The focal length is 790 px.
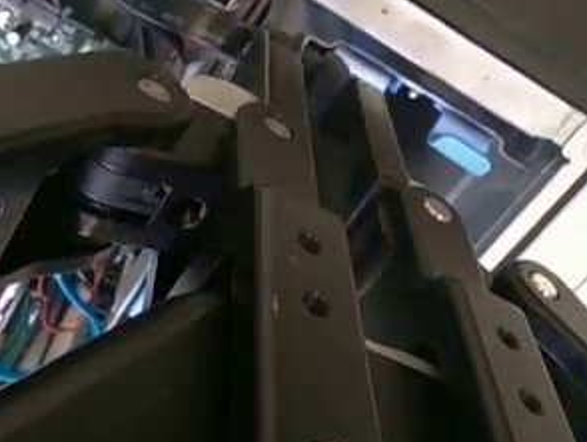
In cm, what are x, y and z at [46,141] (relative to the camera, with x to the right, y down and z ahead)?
(-2.9, -0.9, 9.3)

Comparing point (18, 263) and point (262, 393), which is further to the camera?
point (18, 263)

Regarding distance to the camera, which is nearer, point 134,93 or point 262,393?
point 262,393

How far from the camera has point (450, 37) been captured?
170 millimetres

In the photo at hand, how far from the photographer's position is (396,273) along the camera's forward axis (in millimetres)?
116

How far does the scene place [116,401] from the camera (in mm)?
74

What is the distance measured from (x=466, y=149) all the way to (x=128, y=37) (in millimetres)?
182

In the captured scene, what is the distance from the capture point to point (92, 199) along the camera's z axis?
10.6cm

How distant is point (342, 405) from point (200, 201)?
4.6 centimetres

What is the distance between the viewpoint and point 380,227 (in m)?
0.12

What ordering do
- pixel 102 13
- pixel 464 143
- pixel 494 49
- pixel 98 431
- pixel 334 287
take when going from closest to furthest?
pixel 98 431 → pixel 334 287 → pixel 494 49 → pixel 464 143 → pixel 102 13

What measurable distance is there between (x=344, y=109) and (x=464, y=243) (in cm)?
4.3

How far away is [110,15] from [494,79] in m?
0.20

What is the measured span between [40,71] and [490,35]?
10.4 cm

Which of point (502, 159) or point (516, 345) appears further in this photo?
point (502, 159)

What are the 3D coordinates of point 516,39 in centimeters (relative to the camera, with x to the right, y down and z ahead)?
(4.9, -4.0, 17.0)

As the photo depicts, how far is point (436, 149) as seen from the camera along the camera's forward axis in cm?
19.6

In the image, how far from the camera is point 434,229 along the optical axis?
4.75 inches

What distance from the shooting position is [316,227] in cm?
9.8

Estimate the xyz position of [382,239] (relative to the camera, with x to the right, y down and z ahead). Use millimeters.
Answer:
(13, 2, 121)

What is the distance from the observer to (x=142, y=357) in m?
0.08

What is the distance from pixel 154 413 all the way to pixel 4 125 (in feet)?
0.12

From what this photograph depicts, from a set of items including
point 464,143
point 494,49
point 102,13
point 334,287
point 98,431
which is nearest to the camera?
point 98,431
